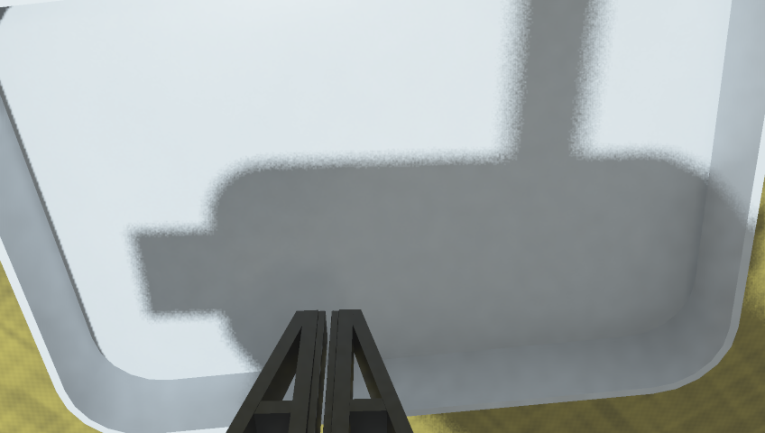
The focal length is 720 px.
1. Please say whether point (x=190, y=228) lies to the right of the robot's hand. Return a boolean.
false
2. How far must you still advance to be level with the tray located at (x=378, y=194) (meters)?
0.055 m
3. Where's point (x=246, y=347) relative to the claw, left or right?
left
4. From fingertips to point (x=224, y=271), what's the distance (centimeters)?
6.7 cm
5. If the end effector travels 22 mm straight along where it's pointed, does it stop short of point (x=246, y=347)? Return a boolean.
true
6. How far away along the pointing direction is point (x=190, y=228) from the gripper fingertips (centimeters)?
5.4 cm
